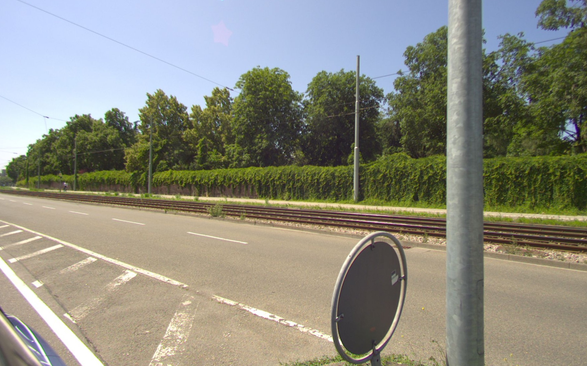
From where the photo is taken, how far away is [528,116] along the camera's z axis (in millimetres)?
21666

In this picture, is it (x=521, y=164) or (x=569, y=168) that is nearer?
(x=569, y=168)

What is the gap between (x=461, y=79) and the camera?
1637mm

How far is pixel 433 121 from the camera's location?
25840 millimetres

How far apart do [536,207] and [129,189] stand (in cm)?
4954

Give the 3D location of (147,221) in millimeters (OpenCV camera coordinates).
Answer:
(-6223, 1572, 13931)

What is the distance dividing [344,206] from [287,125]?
18034 millimetres

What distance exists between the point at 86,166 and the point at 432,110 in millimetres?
74481

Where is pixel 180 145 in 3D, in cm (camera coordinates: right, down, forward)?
(-1666, -531, 4817)

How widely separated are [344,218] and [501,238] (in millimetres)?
6789

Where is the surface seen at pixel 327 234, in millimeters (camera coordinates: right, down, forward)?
(1084, 1584, 10299)

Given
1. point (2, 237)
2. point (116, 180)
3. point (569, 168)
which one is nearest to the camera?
point (2, 237)

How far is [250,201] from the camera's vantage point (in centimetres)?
2895

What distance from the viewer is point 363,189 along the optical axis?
2322cm

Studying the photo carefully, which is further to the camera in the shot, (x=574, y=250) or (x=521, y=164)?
(x=521, y=164)

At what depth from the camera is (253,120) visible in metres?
36.7

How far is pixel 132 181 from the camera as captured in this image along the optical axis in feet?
157

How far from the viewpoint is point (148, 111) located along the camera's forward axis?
1918 inches

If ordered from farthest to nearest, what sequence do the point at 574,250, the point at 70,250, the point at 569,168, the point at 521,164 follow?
the point at 521,164 > the point at 569,168 > the point at 574,250 > the point at 70,250

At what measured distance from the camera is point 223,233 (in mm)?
10424

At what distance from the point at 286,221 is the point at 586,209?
14445mm

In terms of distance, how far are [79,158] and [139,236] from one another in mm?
76842

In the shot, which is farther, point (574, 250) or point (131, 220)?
point (131, 220)
